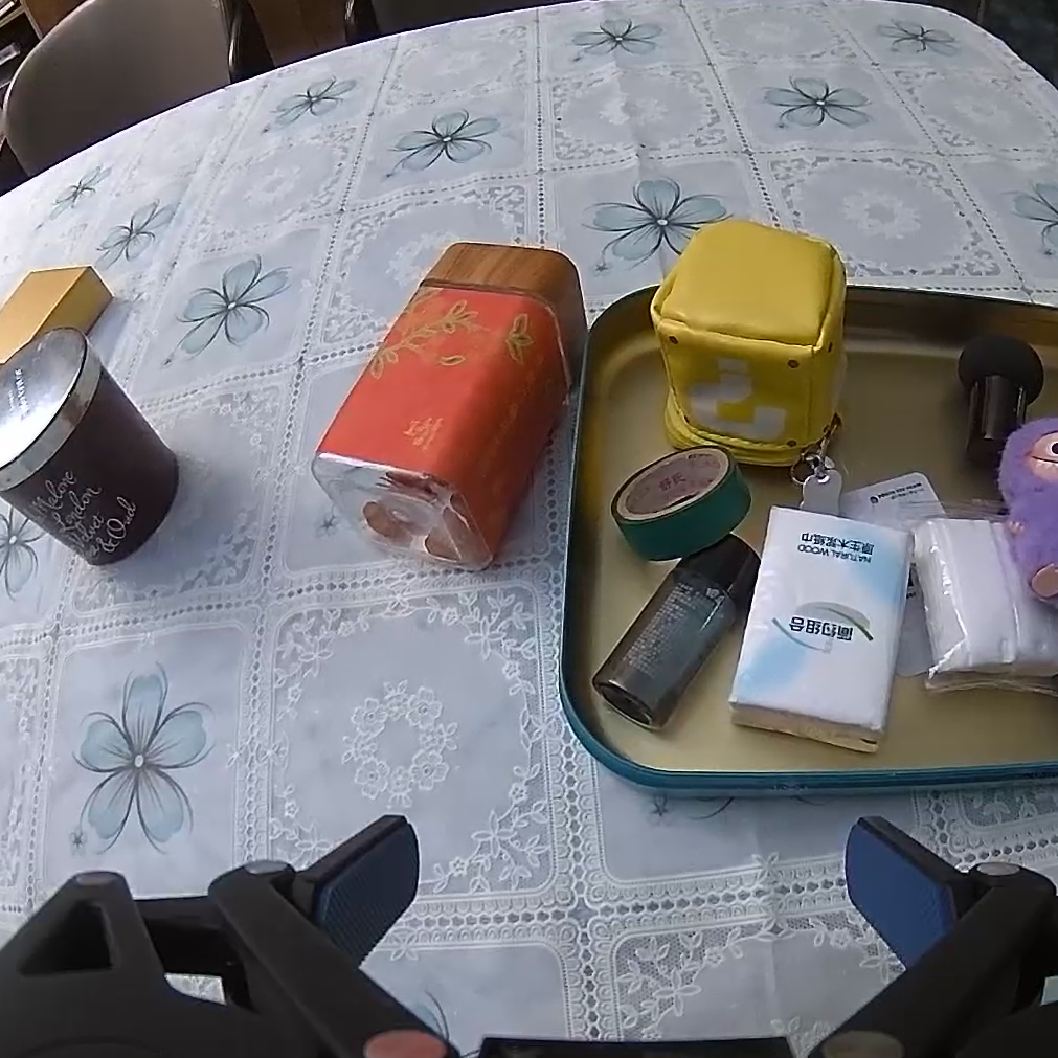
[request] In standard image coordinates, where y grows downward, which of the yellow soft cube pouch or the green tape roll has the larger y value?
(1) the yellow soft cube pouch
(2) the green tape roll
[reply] 2
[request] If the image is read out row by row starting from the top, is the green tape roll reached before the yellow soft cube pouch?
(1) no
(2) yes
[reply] 1
